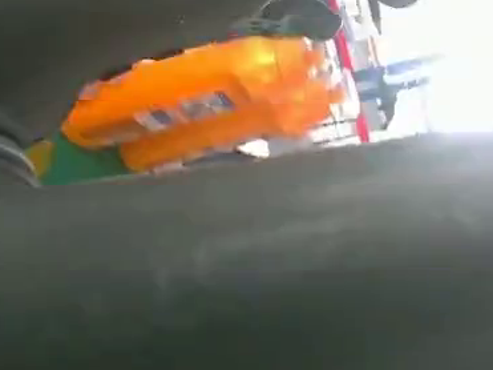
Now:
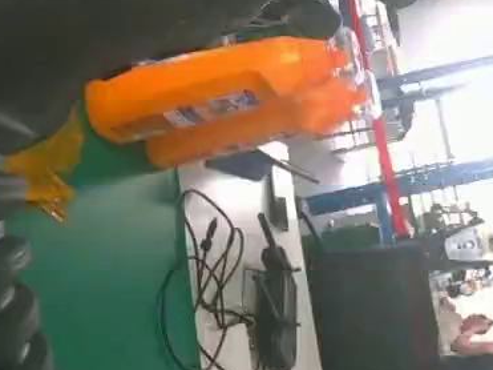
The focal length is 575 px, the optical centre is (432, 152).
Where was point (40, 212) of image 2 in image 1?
hidden
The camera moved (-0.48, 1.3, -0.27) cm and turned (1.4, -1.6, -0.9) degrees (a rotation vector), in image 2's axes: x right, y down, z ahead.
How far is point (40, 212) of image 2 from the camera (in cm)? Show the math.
In image 1: hidden, so can't triangulate
Estimated depth: about 47.1 cm
